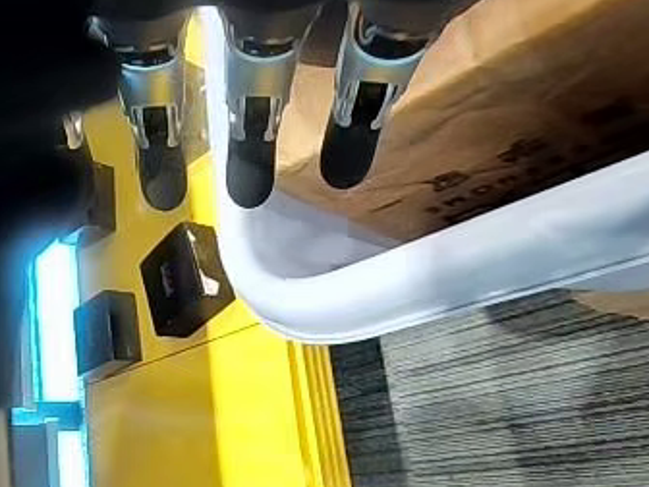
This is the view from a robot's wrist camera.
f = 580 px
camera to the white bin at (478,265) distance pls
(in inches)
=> 7.0
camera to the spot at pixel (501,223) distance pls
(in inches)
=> 6.9
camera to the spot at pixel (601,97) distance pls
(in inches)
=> 7.8
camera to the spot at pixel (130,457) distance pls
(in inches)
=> 26.4
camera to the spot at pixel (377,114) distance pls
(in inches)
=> 5.5
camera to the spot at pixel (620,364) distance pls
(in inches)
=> 22.1
